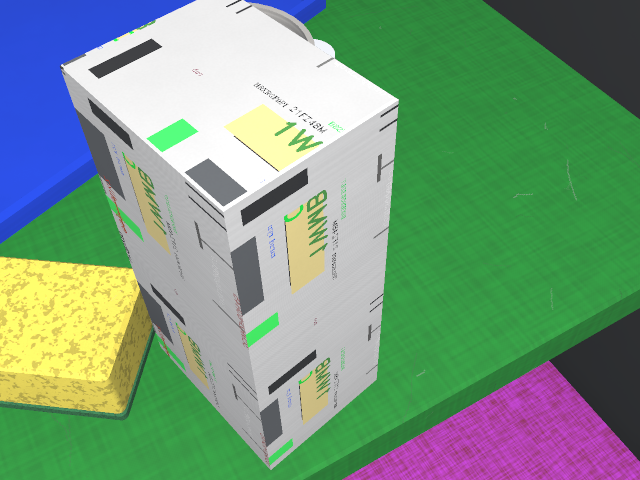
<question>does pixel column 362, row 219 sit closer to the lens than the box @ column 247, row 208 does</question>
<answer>nope</answer>
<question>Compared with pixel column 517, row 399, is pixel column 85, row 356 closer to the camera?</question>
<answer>yep</answer>
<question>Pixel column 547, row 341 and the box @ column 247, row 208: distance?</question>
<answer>226 mm</answer>
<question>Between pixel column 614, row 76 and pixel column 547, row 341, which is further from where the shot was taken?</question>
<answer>pixel column 614, row 76</answer>
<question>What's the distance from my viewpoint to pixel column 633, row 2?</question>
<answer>662 mm</answer>
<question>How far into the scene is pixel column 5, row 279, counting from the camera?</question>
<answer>348 mm</answer>
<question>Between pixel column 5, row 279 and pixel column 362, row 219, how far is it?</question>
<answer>195 mm</answer>
